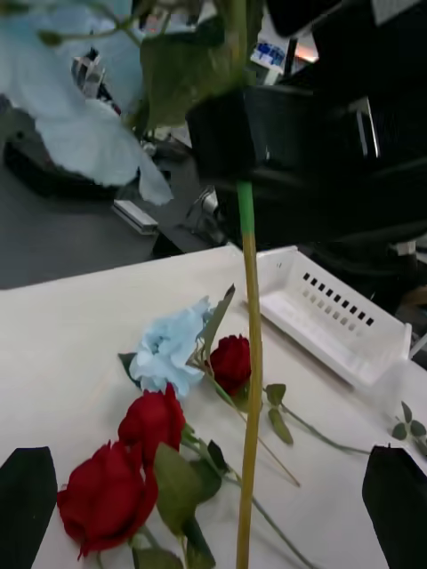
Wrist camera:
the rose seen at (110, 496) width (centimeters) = 8.1
